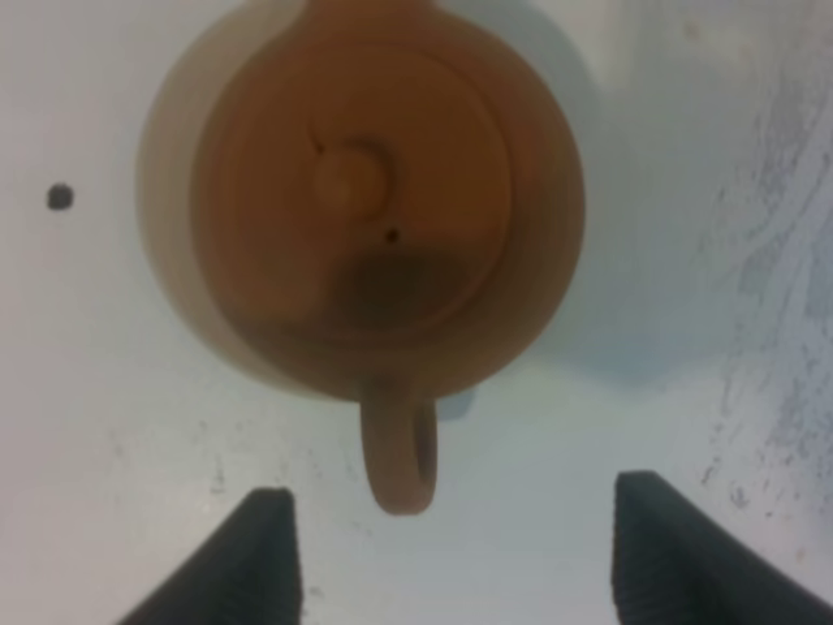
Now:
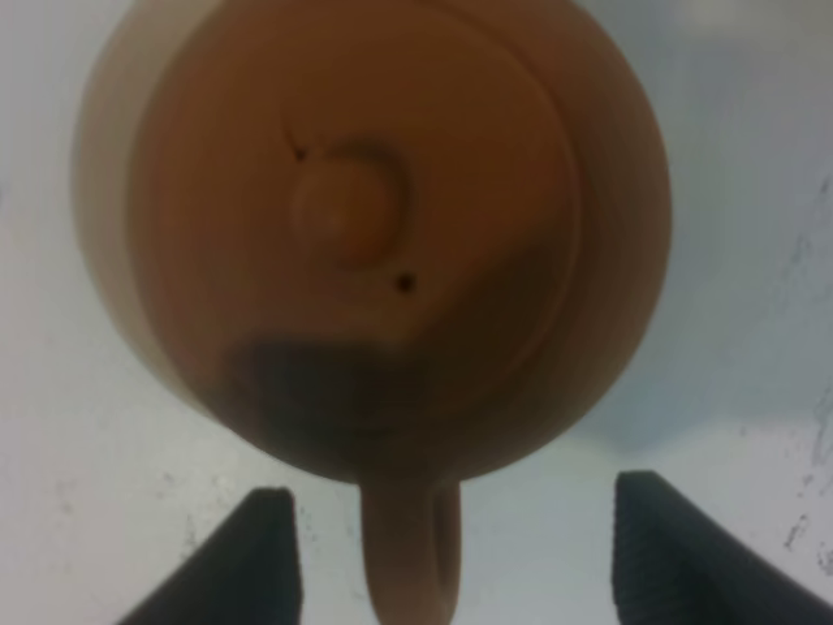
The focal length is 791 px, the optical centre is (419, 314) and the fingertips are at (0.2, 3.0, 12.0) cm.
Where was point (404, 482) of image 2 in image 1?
[393, 394]
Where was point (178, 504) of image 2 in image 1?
[210, 447]
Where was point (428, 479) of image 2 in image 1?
[411, 391]
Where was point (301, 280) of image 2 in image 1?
[319, 236]
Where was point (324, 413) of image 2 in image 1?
[334, 337]
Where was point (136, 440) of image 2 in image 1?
[177, 394]
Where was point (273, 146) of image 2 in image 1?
[301, 144]
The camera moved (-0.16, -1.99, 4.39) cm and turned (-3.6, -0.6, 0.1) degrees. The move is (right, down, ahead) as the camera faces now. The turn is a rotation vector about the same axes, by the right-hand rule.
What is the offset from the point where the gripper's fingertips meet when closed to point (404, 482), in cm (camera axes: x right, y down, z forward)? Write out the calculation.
In image 1: (393, 394)
Lens distortion: small
Without the rotation = (393, 394) rotated by (3.6, 0.6, -0.1) degrees = (401, 344)
Shift in y = 344 - 482 = -138 px
Pixels from centre = 344 - 314 = 30 px
Depth = (focal length · move down - pixels from centre · move ahead) / shift = (791 · (-1.99) - 30 · 4.39) / (-138) = (-1574.09 - 131.7) / (-138) = -1705.79 / (-138) = 12.4 cm
Right of the camera = (x - centre x) · depth / focal length = (404 - 419) · 12.4 / 791 = -0.2 cm
Down from the camera = (y - centre y) · depth / focal length = (482 - 314) · 12.4 / 791 = 2.6 cm
From the fingertips = (right, down, depth) - fingertips = (-0.2, 2.6, 12.4) - (0.2, 3.0, 12.0) = (-0.4, -0.4, 0.4) cm
Between the fingers? yes
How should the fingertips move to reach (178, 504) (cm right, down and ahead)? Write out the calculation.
In image 1: (210, 447)
Lens distortion: small
Without the rotation = (210, 447) rotated by (3.6, 0.6, -0.1) degrees = (221, 396)
Shift in y = 396 - 504 = -108 px
Pixels from centre = 396 - 314 = 82 px
Depth = (focal length · move down - pixels from centre · move ahead) / shift = (791 · (-1.99) - 82 · 4.39) / (-108) = (-1574.09 - 359.98) / (-108) = -1934.07 / (-108) = 17.9 cm
Right of the camera = (x - centre x) · depth / focal length = (178 - 419) · 17.9 / 791 = -5.5 cm
Down from the camera = (y - centre y) · depth / focal length = (504 - 314) · 17.9 / 791 = 4.3 cm
From the fingertips = (right, down, depth) - fingertips = (-5.5, 4.3, 17.9) - (0.2, 3.0, 12.0) = (-5.7, 1.3, 5.9) cm
Between the fingers? no
